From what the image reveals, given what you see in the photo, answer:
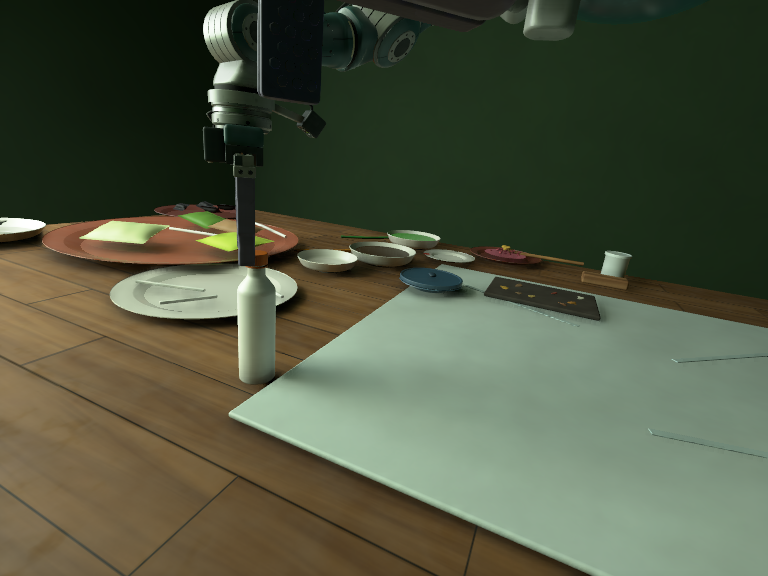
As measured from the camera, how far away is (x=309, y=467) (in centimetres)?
39.4

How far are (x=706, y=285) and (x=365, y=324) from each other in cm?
333.0

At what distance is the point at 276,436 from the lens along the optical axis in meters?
0.421

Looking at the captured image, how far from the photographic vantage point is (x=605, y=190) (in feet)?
9.985

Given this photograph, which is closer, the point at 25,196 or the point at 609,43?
the point at 25,196

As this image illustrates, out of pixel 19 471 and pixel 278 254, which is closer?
pixel 19 471

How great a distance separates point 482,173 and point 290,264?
8.930 ft

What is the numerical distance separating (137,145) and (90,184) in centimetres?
51.0

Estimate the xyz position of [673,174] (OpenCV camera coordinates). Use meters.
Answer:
(2.143, -0.840, 2.844)

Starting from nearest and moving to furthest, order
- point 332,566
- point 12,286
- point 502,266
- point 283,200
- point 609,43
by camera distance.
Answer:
point 332,566 < point 12,286 < point 502,266 < point 609,43 < point 283,200

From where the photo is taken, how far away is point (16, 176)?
253.6cm

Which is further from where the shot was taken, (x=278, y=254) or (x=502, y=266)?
(x=502, y=266)

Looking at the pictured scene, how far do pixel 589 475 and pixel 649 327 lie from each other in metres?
0.598

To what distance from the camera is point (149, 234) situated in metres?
1.061

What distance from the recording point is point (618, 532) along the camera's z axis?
0.342 m

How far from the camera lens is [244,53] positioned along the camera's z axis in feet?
1.282

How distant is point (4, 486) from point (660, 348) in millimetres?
968

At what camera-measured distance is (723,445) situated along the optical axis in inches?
18.65

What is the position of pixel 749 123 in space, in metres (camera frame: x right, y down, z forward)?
(2.482, -1.117, 2.609)

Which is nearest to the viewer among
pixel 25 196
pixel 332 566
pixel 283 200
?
pixel 332 566

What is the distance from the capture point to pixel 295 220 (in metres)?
1.828

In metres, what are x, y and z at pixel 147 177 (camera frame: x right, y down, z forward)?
(-2.054, -0.960, 3.337)

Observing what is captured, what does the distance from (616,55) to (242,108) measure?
338.8 centimetres
